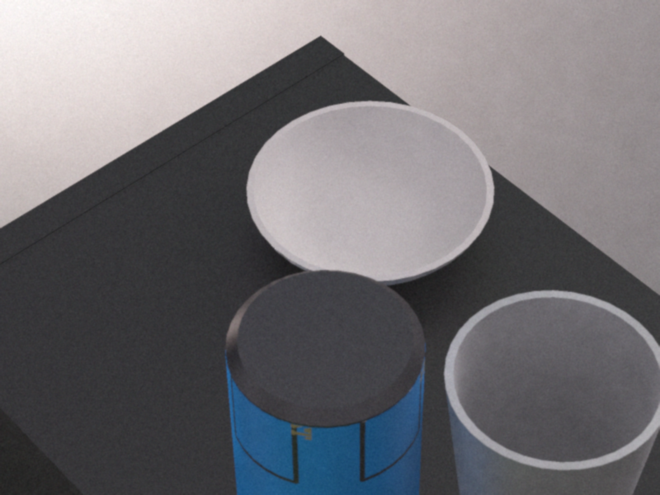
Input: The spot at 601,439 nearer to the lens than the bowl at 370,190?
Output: Yes
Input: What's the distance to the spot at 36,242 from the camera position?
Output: Approximately 81.7cm
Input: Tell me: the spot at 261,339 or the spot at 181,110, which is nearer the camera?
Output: The spot at 261,339
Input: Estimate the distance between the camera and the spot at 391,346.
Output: Approximately 62.2cm
